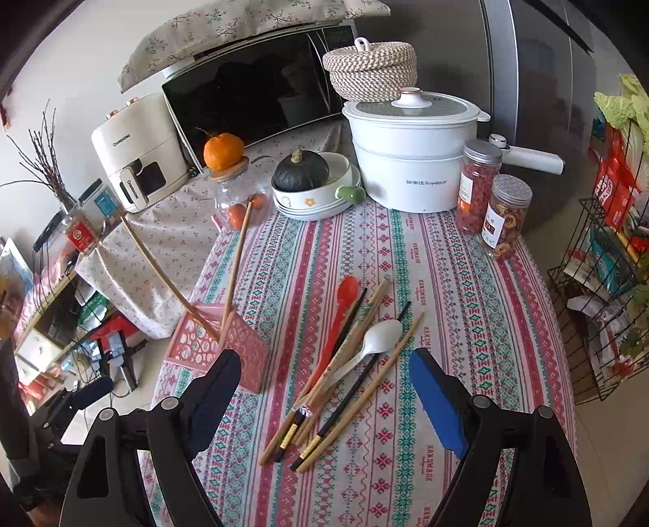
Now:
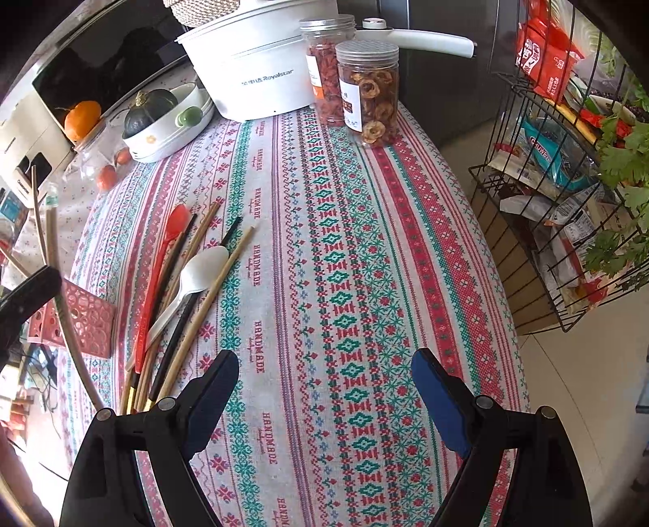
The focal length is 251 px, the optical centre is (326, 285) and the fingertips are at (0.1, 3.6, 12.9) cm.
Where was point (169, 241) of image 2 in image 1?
[343, 306]
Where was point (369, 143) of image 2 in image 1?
[495, 255]
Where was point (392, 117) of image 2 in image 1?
[514, 239]
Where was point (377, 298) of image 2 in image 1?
[504, 372]
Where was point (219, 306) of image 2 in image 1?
[398, 368]
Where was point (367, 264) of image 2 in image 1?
[499, 349]
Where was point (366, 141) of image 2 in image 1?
[494, 254]
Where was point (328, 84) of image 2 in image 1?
[475, 203]
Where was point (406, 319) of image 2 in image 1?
[518, 385]
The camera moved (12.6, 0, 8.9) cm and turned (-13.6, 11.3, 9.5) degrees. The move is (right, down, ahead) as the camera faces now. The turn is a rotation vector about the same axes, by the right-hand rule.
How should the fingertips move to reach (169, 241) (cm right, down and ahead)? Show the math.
Match in image 1: (343, 306)
Lens distortion: too large to triangulate
Depth by eye ≈ 22.6 cm
Right of the camera ≈ -16.7 cm
Down from the camera ≈ -4.7 cm
Offset = (right, down, depth) − fingertips = (-16.7, -4.7, 22.6) − (0.1, 3.6, 12.9) = (-16.8, -8.3, 9.7) cm
Between the fingers? no
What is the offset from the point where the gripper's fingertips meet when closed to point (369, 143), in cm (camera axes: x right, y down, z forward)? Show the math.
Match in image 1: (495, 255)
Lens distortion: too large to triangulate
Depth by eye ≈ 23.9 cm
Right of the camera ≈ 4.7 cm
Down from the camera ≈ -15.5 cm
Offset = (right, down, depth) − fingertips = (4.7, -15.5, 23.9) − (0.1, 3.6, 12.9) = (4.6, -19.1, 11.0) cm
Between the fingers? no
